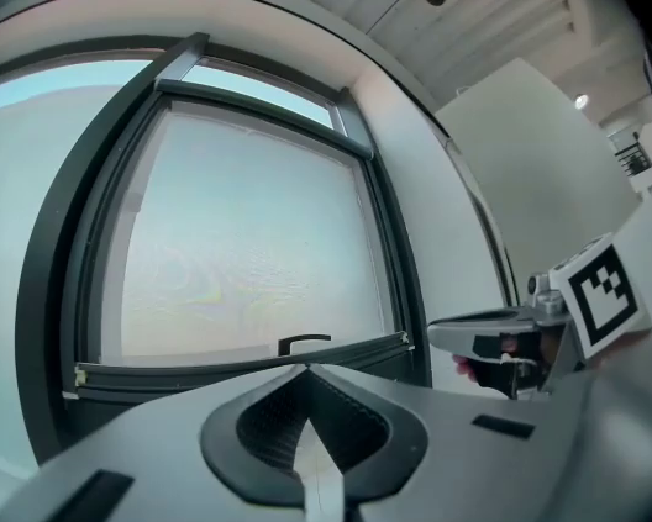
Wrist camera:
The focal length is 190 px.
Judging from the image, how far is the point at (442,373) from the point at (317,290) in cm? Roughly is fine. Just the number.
48
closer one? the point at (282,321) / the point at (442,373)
point at (282,321)
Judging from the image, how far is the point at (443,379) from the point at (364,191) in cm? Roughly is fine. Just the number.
74
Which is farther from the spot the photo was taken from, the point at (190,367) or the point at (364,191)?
point at (364,191)
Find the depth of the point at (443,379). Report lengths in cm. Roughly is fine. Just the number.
48
